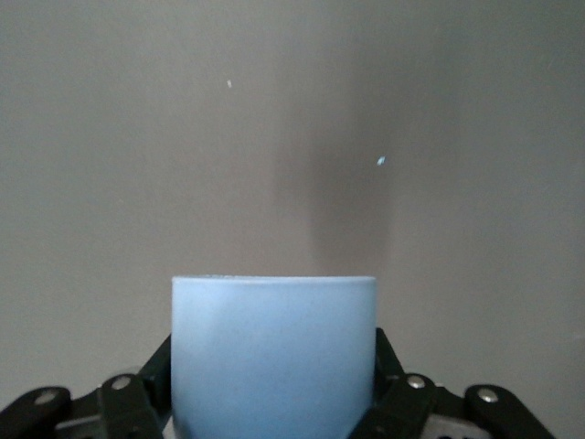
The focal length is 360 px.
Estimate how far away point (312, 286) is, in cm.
10.3
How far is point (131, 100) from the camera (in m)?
0.31
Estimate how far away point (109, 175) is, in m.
0.31
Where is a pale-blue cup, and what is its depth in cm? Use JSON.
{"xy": [272, 354], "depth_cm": 9.7}
